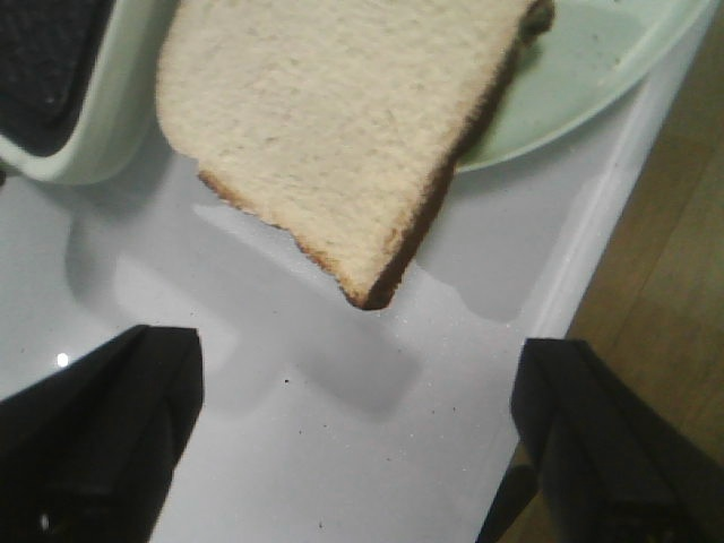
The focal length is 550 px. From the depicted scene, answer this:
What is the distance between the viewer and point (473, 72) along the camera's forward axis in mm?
164

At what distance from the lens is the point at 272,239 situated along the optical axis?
249 mm

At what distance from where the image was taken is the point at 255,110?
20.9 centimetres

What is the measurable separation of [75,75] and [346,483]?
0.648 feet

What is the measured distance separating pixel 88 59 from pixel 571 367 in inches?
8.73

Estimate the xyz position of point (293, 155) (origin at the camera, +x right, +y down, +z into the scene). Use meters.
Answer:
(-0.024, -0.032, 0.196)

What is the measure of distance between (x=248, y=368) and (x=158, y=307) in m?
0.066

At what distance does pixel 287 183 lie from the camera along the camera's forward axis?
195 millimetres

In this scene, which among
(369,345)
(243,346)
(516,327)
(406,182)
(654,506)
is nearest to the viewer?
(654,506)

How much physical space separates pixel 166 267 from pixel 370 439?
0.450ft

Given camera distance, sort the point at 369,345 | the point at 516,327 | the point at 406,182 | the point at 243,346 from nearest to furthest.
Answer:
1. the point at 406,182
2. the point at 516,327
3. the point at 369,345
4. the point at 243,346

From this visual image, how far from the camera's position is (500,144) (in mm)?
191

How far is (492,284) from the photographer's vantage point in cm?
19.7

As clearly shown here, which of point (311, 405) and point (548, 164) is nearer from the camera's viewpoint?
point (548, 164)

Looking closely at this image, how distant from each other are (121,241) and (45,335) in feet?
0.286

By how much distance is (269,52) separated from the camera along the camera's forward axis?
8.25 inches

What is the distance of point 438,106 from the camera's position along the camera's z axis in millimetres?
167

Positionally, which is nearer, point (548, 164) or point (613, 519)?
point (613, 519)

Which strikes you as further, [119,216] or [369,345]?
[119,216]

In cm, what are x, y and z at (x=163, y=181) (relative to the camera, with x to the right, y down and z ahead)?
(-10.3, -3.3, 28.7)

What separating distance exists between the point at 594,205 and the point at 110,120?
7.66 inches

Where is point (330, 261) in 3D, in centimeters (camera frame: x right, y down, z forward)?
(-1.1, 0.5, 18.2)

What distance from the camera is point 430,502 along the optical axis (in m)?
0.206
